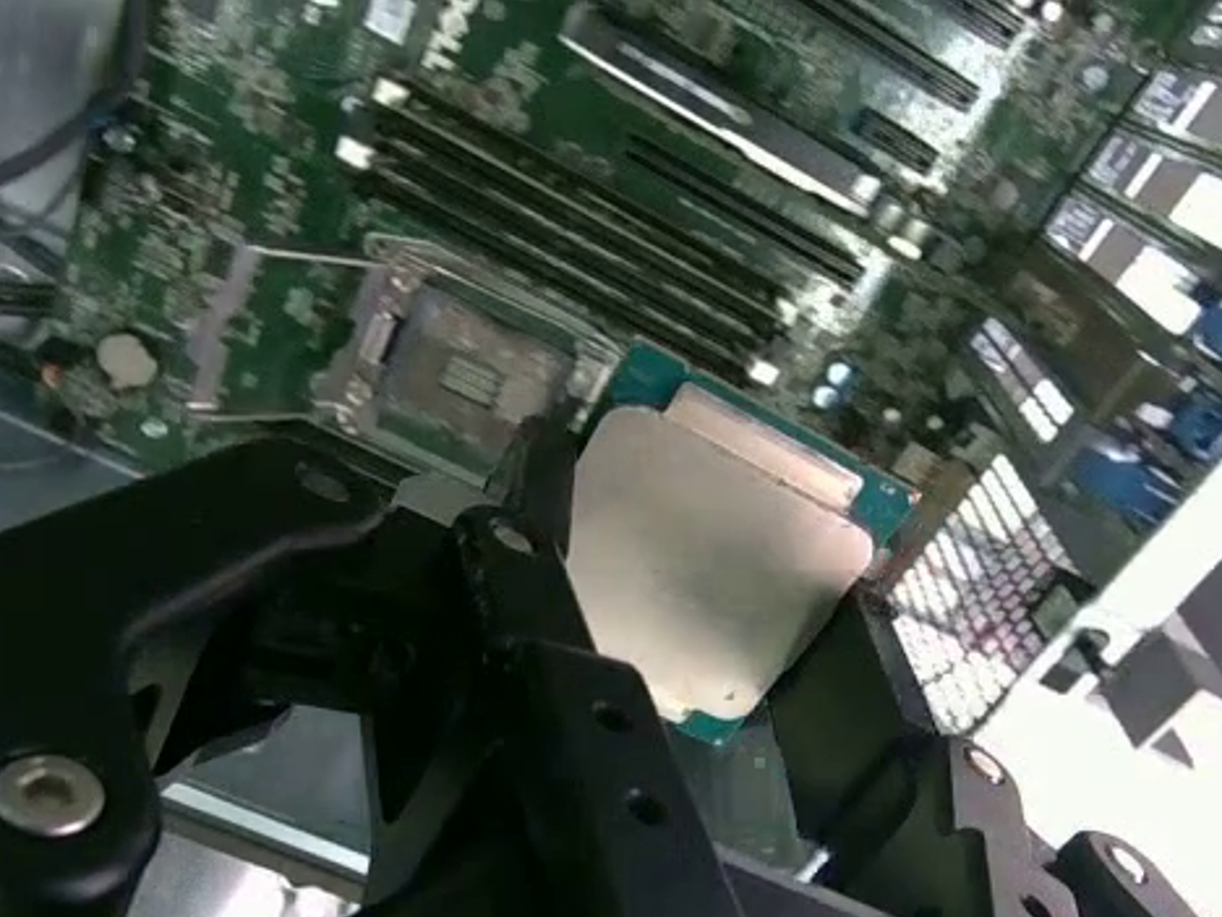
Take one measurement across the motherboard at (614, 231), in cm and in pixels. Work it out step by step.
Actual size ≈ 32.5 cm
Edge pixels: (77, 231), (1040, 231)
Size in pixels = 1040 - 77 = 963 px
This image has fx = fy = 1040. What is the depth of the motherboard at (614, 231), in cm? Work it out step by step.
Depth = focal length · actual size / size in pixels = 1040 · 32.5 / 963 = 35.1 cm
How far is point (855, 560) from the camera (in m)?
0.142
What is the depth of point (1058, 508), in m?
0.293
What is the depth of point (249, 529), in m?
0.092
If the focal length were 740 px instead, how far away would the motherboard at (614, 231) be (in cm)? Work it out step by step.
Depth = focal length · actual size / size in pixels = 740 · 32.5 / 963 = 25.0 cm
